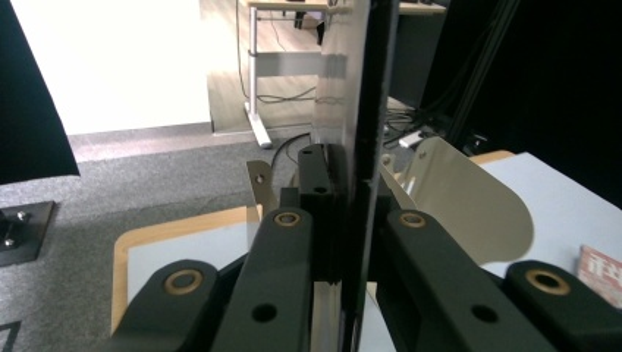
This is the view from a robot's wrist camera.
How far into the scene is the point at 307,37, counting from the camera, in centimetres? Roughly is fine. Around 351 centimetres.
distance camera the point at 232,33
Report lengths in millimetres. Estimated at 2350 millimetres.
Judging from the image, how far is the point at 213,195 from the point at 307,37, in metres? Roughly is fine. roughly 2.67 metres
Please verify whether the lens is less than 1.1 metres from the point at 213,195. no
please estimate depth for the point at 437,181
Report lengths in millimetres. Estimated at 362 millimetres.
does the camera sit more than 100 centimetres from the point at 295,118 yes
